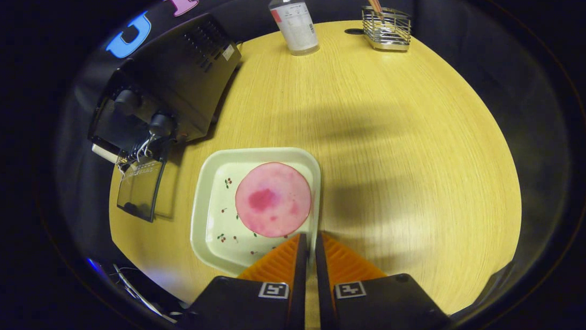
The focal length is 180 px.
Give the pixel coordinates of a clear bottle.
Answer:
(295,21)

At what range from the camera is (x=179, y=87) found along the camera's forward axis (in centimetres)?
17.1

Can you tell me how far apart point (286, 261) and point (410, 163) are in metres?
0.15

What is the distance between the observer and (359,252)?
0.14 meters

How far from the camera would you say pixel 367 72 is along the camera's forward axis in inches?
7.96

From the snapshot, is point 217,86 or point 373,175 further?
point 217,86

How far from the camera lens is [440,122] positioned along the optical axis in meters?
0.14

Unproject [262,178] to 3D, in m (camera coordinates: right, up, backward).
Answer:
(-0.034, -0.017, -0.189)

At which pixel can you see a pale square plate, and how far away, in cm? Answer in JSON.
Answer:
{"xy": [214, 219], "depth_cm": 19.6}

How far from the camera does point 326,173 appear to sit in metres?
0.17

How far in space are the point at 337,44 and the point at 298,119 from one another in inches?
8.63

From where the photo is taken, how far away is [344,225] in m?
0.15

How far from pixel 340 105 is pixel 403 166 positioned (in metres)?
0.11

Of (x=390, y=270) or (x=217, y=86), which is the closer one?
(x=390, y=270)

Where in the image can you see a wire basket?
(387, 29)

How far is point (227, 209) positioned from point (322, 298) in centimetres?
16.4

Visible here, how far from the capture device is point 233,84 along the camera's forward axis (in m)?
0.29

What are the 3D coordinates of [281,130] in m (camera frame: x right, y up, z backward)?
(-0.014, 0.047, -0.210)

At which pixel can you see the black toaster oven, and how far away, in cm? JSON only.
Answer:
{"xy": [182, 78], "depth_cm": 17.3}

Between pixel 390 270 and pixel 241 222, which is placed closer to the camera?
pixel 390 270

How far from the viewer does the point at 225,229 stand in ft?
0.61
